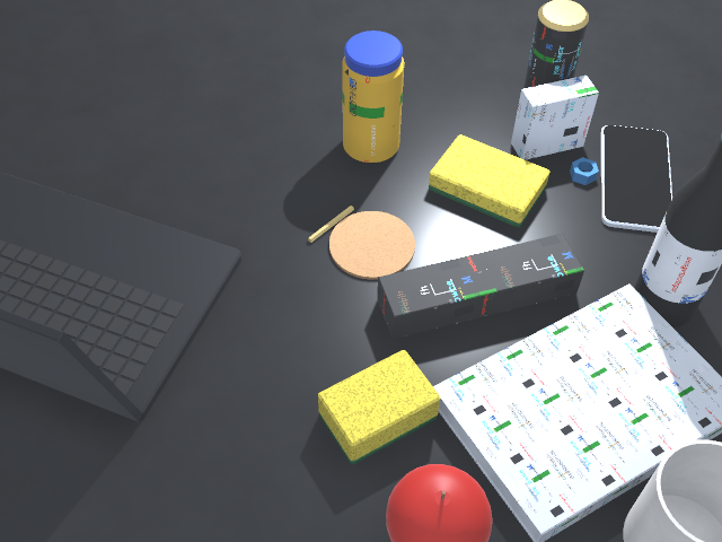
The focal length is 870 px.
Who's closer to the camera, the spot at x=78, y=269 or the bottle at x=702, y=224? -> The bottle at x=702, y=224
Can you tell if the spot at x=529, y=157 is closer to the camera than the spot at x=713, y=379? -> No
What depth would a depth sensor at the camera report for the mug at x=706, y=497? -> 716 millimetres
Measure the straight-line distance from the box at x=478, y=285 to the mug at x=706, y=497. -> 262 millimetres
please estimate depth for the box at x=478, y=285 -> 823 millimetres
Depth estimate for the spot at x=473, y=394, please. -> 767 millimetres
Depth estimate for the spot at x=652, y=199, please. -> 933 millimetres
